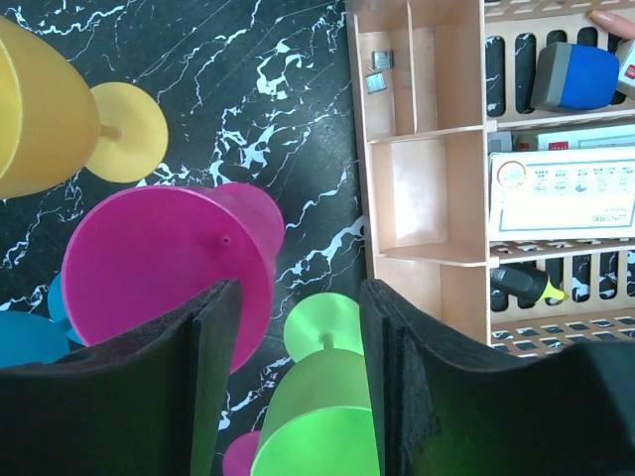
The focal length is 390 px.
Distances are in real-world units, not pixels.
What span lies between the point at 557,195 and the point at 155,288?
22.7 cm

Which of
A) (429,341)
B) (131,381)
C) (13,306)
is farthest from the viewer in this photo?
(13,306)

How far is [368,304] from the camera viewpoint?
12.7 centimetres

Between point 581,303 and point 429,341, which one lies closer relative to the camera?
point 429,341

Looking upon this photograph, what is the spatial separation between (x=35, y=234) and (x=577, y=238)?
0.40m

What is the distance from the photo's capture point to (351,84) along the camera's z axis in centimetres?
29.6

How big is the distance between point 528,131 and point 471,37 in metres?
0.07

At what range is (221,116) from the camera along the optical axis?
0.30 metres

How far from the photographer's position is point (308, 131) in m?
0.30

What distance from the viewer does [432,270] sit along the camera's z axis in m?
0.32

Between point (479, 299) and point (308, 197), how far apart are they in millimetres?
147

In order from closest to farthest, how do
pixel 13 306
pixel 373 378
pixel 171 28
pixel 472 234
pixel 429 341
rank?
1. pixel 429 341
2. pixel 373 378
3. pixel 472 234
4. pixel 171 28
5. pixel 13 306

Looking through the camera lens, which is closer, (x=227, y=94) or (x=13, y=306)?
(x=227, y=94)

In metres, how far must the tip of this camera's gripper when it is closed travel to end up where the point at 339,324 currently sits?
0.19

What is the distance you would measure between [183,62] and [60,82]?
14.3 cm

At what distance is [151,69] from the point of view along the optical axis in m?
0.29

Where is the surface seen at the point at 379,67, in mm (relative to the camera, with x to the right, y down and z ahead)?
(44, -126, 281)

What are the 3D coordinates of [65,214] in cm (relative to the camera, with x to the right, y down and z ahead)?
(-20.2, -2.2, 30.9)

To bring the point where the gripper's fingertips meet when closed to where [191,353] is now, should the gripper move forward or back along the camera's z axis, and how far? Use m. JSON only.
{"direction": "back", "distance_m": 0.059}

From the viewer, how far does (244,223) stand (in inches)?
5.93

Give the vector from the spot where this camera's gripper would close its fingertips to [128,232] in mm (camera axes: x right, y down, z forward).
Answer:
(-68, -20, 7)

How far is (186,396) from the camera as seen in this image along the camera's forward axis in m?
0.09

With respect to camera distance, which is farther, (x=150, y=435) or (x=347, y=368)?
(x=347, y=368)

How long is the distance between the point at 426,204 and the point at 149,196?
205 mm

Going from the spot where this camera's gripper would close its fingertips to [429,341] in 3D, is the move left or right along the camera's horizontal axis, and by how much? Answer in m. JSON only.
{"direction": "right", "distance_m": 0.032}

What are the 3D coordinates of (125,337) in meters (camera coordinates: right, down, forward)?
(-0.043, 0.021, 0.086)

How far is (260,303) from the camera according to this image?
0.524ft
